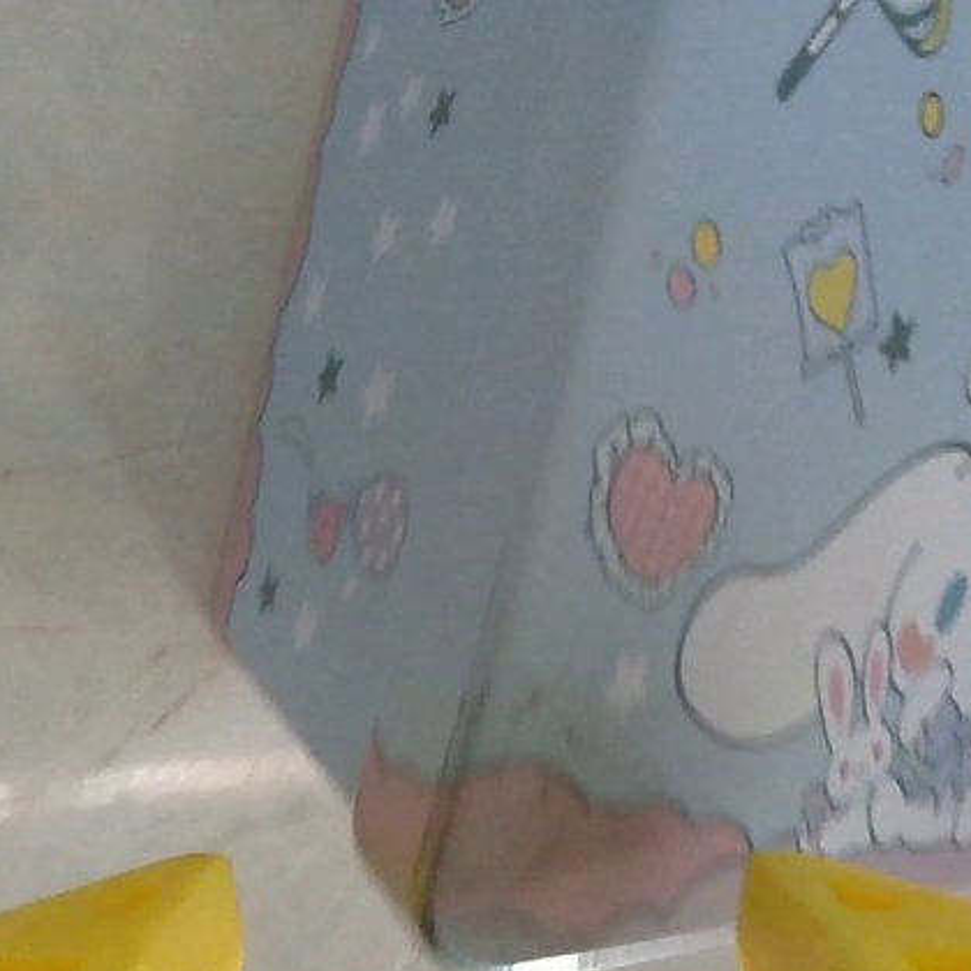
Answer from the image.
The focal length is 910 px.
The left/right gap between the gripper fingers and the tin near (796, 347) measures 3.1cm right.
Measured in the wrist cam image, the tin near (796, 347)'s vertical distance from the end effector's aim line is 5.1cm up.
